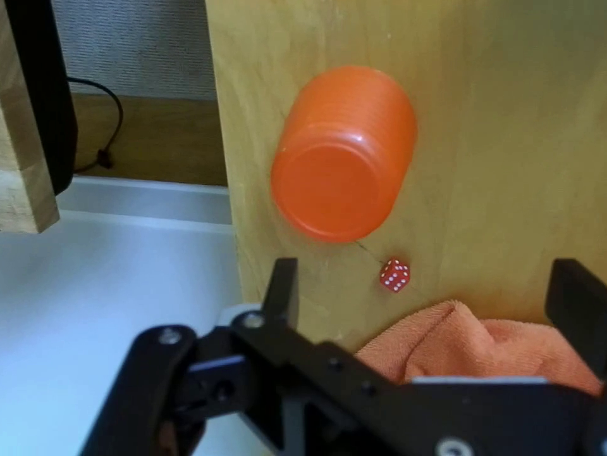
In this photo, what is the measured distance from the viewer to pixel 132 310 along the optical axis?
839mm

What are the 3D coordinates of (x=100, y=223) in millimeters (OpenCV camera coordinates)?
(-460, -9, 1093)

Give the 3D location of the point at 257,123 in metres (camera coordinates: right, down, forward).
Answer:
(-0.028, -0.064, 0.285)

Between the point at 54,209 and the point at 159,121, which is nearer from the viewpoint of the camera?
the point at 54,209

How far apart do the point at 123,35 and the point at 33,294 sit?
593 mm

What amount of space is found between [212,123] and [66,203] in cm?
40.7

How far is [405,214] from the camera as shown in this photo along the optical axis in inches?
11.61

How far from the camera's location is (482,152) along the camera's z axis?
26.6cm

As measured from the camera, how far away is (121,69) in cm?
111.5

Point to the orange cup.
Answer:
(337, 171)

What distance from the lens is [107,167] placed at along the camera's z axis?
1270 millimetres

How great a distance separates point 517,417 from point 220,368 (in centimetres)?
6.7

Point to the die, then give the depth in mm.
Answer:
(396,275), 311 mm

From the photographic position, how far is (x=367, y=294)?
0.332m

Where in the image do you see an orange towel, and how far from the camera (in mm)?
(476, 349), 292 mm

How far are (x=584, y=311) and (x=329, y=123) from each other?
11.8 cm

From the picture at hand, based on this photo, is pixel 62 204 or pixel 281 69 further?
pixel 62 204

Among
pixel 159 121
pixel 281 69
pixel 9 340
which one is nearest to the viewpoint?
pixel 281 69

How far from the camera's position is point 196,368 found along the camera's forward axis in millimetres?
109

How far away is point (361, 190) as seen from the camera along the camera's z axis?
19.9 centimetres
